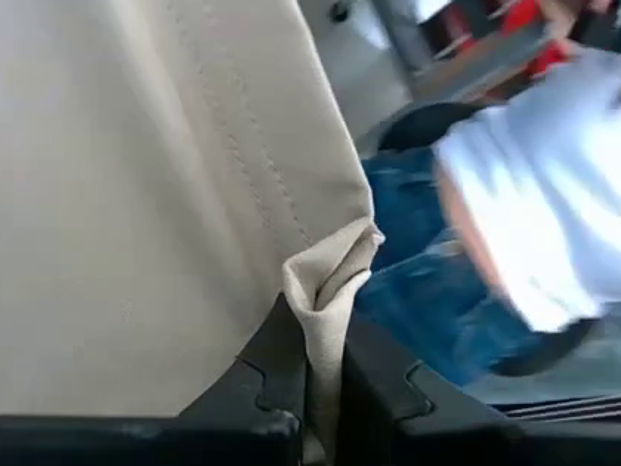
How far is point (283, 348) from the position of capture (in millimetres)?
78

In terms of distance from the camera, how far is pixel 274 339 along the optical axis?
0.081 meters

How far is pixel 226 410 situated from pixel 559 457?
3.6 cm

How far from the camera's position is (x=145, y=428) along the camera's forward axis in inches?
1.32

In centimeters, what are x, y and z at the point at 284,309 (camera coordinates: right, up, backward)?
(-0.6, -1.5, -9.6)

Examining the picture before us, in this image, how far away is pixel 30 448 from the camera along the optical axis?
0.033 m

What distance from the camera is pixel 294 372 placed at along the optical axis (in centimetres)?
7.0

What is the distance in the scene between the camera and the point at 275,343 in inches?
3.13

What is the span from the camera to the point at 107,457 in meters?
0.034

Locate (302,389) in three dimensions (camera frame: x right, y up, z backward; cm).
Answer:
(-0.1, -2.2, -6.6)

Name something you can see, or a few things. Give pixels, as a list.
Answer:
- khakis [331,269]

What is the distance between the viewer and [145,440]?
3.3 centimetres
